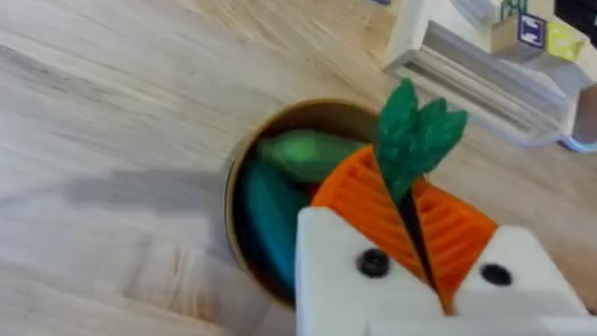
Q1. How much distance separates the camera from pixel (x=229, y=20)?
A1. Around 357 mm.

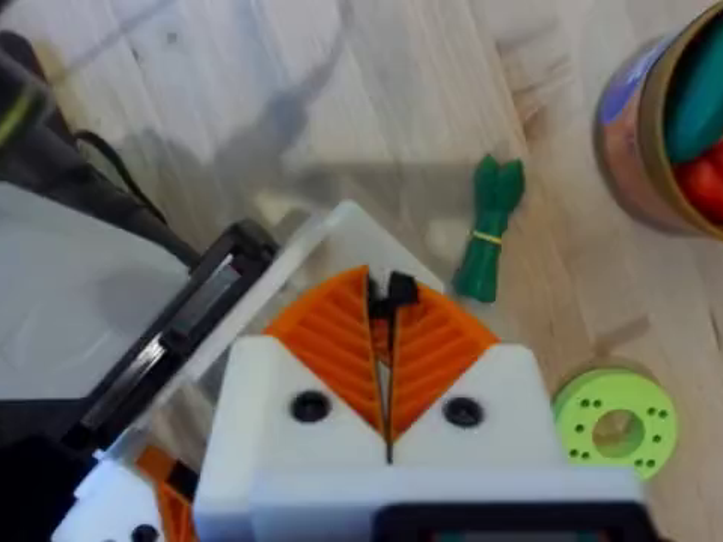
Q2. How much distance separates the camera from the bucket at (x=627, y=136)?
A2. Around 313 mm.

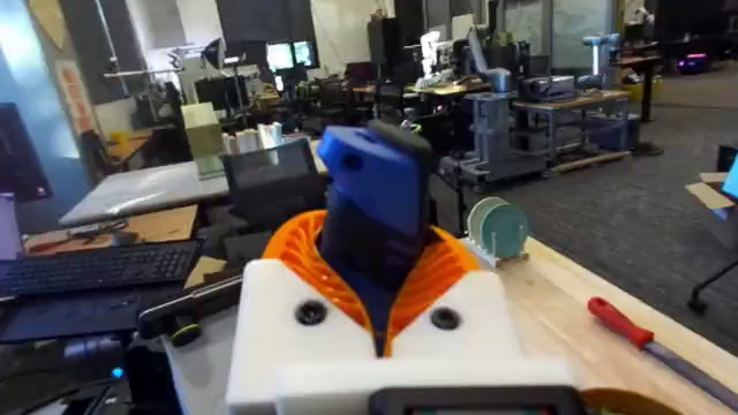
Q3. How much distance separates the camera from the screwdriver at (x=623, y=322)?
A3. Around 639 mm.

